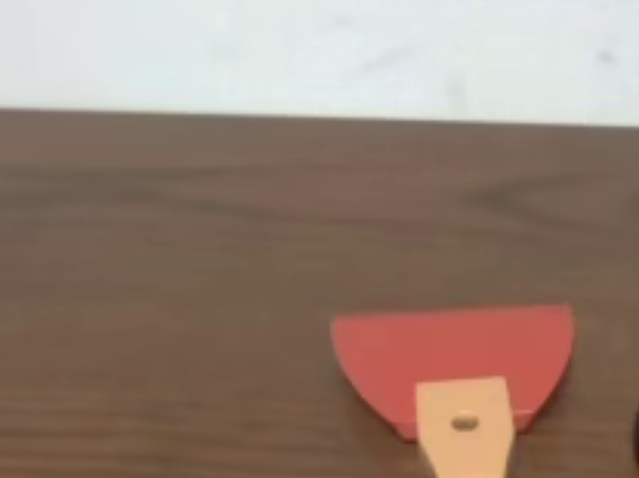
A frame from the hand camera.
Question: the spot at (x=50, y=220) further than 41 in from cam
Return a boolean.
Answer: false

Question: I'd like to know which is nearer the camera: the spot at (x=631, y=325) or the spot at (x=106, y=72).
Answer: In the comparison between the spot at (x=631, y=325) and the spot at (x=106, y=72), the closer to the camera is the spot at (x=631, y=325).

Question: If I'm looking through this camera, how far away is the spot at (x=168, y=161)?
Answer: Measured from the camera, the spot at (x=168, y=161) is 23.8 in away.

